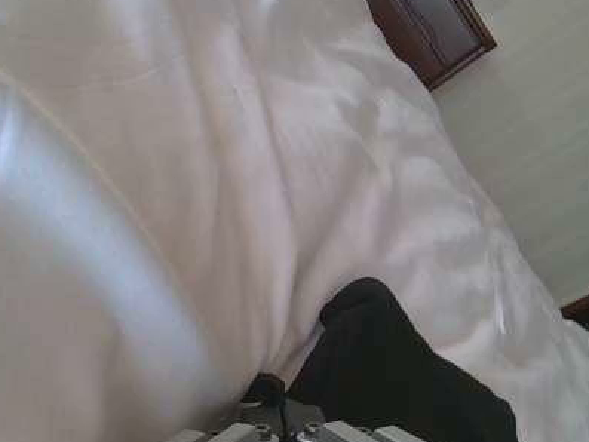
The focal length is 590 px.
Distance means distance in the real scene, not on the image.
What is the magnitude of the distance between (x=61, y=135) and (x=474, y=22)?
280.2cm

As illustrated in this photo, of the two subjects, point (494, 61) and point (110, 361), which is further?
point (494, 61)

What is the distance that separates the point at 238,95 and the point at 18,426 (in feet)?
0.747

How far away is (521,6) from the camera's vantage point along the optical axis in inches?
120.69

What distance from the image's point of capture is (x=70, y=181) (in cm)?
11.7

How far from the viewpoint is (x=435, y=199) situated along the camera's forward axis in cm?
66.6

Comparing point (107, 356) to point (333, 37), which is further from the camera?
point (333, 37)

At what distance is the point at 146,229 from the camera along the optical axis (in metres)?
0.155

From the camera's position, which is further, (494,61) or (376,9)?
(494,61)

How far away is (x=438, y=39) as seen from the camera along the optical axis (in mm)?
2716

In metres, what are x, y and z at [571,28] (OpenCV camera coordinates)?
(1.341, -0.924, 3.064)

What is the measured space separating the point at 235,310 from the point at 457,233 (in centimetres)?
49.4

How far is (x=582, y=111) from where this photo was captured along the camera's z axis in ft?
10.453

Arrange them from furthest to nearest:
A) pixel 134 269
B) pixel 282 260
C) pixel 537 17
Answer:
1. pixel 537 17
2. pixel 282 260
3. pixel 134 269

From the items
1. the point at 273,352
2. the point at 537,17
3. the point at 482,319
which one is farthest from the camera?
the point at 537,17

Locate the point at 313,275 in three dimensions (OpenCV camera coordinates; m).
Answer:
(0.010, 0.029, 0.305)

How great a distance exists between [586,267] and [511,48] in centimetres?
131.3

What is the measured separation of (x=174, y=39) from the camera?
0.239 metres

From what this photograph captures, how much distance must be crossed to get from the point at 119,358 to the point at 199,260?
0.055 m

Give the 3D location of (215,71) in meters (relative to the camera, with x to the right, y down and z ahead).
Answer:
(-0.039, -0.072, 0.291)

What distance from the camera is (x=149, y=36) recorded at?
8.78 inches

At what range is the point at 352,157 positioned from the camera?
442 mm

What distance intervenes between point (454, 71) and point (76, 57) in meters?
2.776
